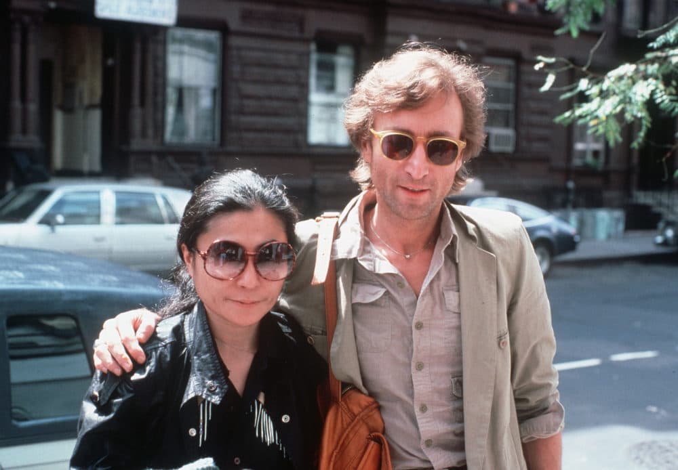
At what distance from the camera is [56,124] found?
18.1 metres

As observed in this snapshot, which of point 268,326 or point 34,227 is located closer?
point 268,326

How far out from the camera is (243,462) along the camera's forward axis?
6.94ft

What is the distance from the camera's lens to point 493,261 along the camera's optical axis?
2439 mm

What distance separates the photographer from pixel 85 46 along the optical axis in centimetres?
1738

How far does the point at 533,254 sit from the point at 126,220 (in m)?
9.48

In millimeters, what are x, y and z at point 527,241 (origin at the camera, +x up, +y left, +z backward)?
(-20, -587, -2588)

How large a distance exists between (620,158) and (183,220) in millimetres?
24518

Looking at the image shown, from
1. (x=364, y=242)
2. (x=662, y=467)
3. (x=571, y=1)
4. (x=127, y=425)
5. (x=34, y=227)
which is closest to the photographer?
(x=127, y=425)

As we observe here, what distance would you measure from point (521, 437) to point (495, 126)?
20376mm

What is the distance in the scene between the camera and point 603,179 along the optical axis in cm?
2477

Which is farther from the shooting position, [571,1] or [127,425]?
[571,1]

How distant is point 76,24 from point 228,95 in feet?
11.4

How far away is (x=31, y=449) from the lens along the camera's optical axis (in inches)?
114

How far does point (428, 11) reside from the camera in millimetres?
20203

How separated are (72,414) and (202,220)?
1.26 m

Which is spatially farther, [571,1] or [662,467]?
[662,467]

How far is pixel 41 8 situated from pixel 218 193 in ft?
49.2

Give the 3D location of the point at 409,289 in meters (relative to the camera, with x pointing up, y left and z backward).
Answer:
(-0.16, -0.20, -2.42)

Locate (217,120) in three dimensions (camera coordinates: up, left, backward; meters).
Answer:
(2.49, 2.66, -18.12)

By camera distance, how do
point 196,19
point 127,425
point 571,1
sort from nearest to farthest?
point 127,425, point 571,1, point 196,19

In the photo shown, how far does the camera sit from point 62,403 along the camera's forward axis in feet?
10.1

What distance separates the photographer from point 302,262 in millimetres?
2572
